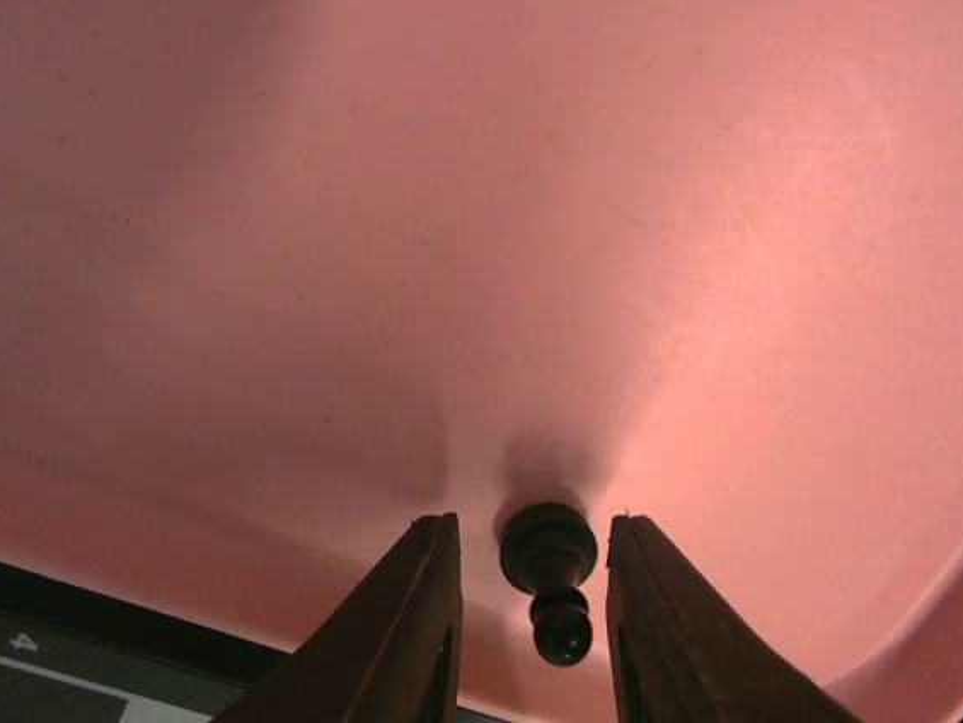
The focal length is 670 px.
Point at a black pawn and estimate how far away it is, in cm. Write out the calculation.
Location: (547, 543)
Endpoints: (542, 658), (551, 503)
Span in pixels = sqrt((551 - 542)**2 + (658 - 503)**2) = 155 px
Physical span ~ 2.3 cm
Distance from the camera = focal length * physical span / span in pixels = 670 * 2.3 / 155 = 9.9 cm
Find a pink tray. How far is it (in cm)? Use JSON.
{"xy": [672, 215], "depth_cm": 9.4}
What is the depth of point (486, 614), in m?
0.111
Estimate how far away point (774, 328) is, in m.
0.101
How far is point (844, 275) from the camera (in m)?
0.099
